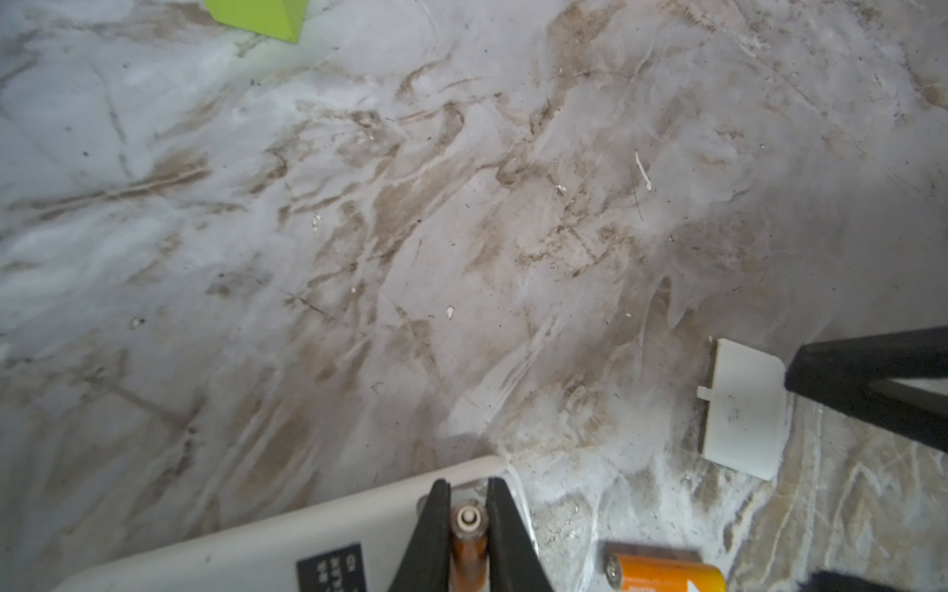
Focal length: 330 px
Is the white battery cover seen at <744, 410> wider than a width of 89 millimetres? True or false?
False.
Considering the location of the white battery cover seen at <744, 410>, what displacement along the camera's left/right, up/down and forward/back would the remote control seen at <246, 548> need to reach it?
176 millimetres right, 23 millimetres up and 47 millimetres forward.
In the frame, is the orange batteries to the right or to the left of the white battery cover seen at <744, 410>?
Left.
